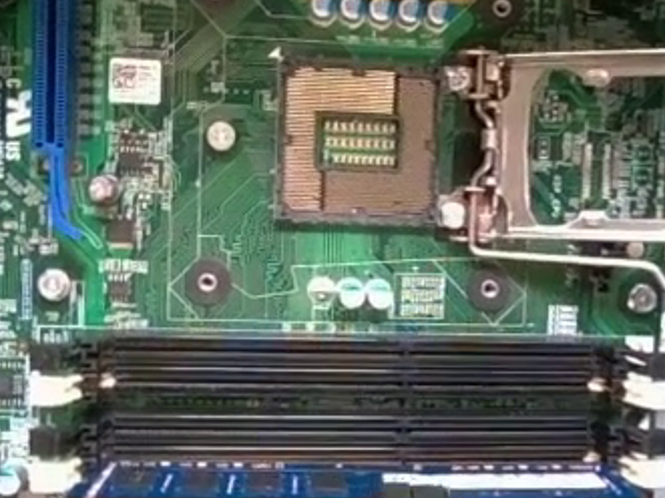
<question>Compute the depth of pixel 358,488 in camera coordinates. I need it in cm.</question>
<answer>Maybe 19.2 centimetres.</answer>
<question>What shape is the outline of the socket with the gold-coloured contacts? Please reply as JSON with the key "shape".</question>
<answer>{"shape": "square"}</answer>
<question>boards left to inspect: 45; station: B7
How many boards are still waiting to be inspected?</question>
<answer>45 boards</answer>
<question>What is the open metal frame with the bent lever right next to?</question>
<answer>the square socket</answer>
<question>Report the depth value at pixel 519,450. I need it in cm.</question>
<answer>Close to 21.1 centimetres.</answer>
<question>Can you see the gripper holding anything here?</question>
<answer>no, nothing visible</answer>
